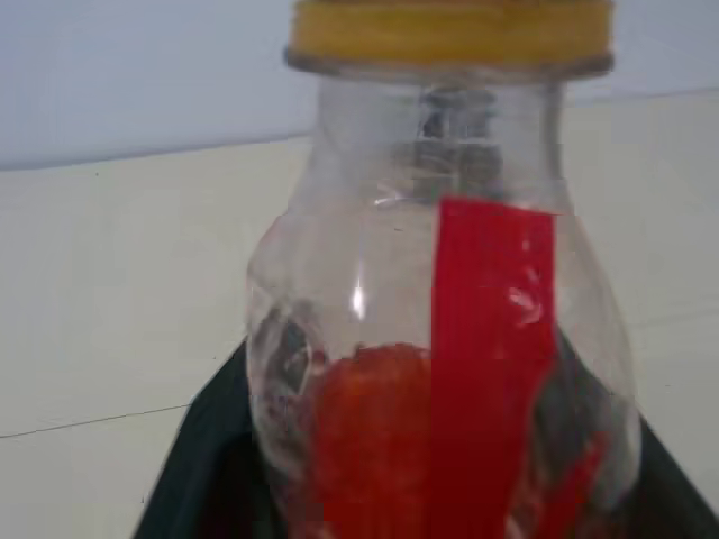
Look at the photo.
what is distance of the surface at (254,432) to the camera 0.068m.
